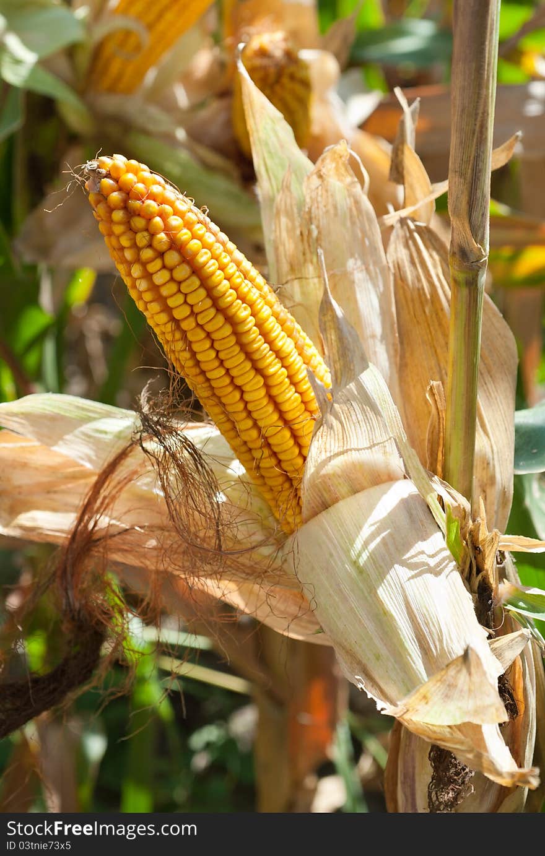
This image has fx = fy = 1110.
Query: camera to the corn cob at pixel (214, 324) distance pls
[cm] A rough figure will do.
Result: Maybe 42 cm.
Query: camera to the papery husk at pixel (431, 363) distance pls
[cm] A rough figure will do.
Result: Maybe 48 cm.
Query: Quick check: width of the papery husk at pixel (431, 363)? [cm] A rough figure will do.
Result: 5 cm, roughly.
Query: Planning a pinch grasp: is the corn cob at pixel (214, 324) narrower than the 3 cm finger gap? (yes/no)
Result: no
